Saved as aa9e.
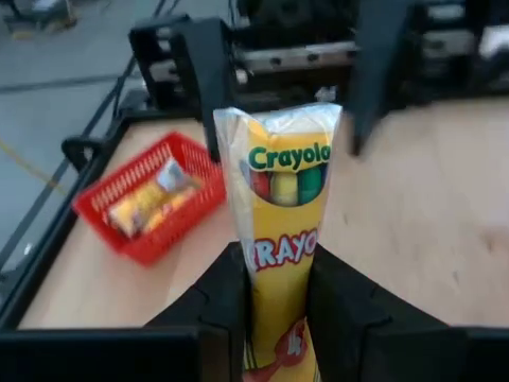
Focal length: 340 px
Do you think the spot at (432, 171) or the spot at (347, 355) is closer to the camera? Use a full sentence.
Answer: Looking at the spot at (432, 171) and the spot at (347, 355), what sits nearer the lens is the spot at (347, 355).
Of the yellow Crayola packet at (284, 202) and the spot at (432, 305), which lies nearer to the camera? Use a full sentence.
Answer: The yellow Crayola packet at (284, 202) and the spot at (432, 305) differ in depth, and the closer of them is the yellow Crayola packet at (284, 202).
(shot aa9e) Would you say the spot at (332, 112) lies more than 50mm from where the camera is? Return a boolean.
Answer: True
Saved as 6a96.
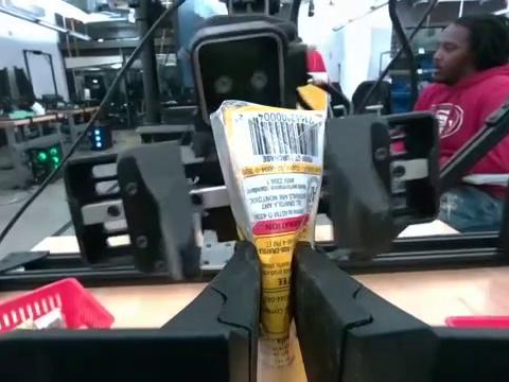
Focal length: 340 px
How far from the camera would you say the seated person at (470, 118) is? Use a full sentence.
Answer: Judging by eye, the seated person at (470, 118) is 1300mm from the camera.
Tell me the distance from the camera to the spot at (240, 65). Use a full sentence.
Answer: Measured from the camera, the spot at (240, 65) is 170mm away.
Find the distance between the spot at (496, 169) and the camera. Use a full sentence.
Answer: Judging by eye, the spot at (496, 169) is 1150mm from the camera.
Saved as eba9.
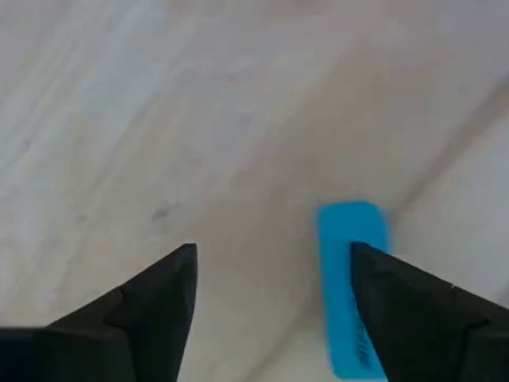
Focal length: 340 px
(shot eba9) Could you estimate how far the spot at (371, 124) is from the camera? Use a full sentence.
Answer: From where the picture was taken, the spot at (371, 124) is about 131mm away.
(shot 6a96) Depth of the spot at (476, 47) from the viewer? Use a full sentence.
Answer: The spot at (476, 47) has a depth from the camera of 1304mm.
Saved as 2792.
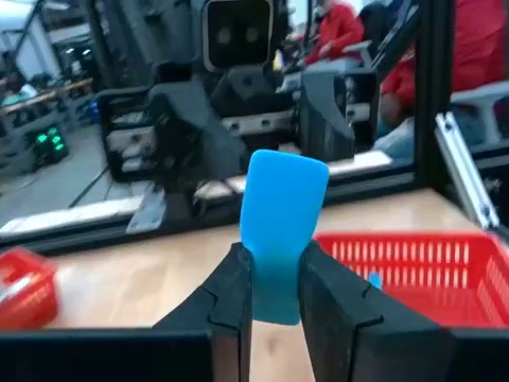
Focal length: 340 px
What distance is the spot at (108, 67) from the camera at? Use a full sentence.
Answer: Judging by eye, the spot at (108, 67) is 1051mm from the camera.
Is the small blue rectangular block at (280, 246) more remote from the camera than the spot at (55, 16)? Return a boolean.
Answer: False
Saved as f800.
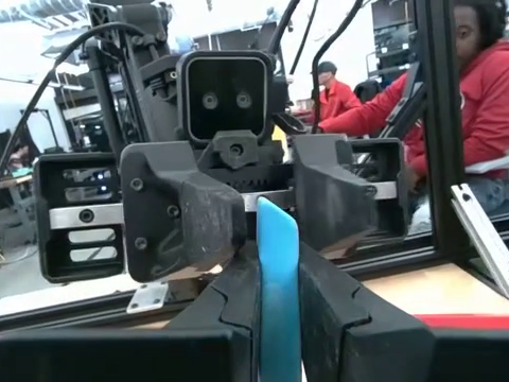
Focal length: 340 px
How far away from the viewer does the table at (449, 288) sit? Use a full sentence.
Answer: The distance between the camera and the table at (449, 288) comes out to 408mm.
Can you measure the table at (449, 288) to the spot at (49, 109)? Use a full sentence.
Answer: Between the table at (449, 288) and the spot at (49, 109), the distance is 5036mm.
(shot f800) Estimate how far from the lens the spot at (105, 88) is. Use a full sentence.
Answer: From where the picture was taken, the spot at (105, 88) is about 1072mm away.
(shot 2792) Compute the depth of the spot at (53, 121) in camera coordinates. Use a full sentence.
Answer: The range from the camera to the spot at (53, 121) is 4091mm.
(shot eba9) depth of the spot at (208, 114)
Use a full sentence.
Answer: The z-distance from the camera to the spot at (208, 114) is 136mm.
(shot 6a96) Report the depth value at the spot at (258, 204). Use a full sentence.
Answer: Measured from the camera, the spot at (258, 204) is 100mm away.
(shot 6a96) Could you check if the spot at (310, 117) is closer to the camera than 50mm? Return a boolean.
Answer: False
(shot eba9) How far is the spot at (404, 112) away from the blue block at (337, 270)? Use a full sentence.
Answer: Measured in 3D, the distance from the spot at (404, 112) to the blue block at (337, 270) is 63mm.
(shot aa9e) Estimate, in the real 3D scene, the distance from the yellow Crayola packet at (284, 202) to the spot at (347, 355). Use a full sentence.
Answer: From the yellow Crayola packet at (284, 202) to the spot at (347, 355) it is 35mm.
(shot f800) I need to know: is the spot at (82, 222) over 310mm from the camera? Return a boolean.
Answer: False
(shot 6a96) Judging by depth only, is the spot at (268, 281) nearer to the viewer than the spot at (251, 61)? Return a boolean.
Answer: True
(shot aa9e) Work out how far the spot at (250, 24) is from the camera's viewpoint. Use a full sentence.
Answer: Relative to the camera, the spot at (250, 24) sits at a depth of 179mm.
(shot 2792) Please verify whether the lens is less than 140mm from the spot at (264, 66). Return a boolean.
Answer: False
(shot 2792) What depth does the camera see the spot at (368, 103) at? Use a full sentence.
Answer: The camera depth at the spot at (368, 103) is 233mm.
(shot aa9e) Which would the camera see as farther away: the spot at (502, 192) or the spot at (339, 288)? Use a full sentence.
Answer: Of the two, the spot at (502, 192) and the spot at (339, 288), the farther is the spot at (502, 192).
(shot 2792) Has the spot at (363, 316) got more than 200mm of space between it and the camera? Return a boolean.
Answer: False
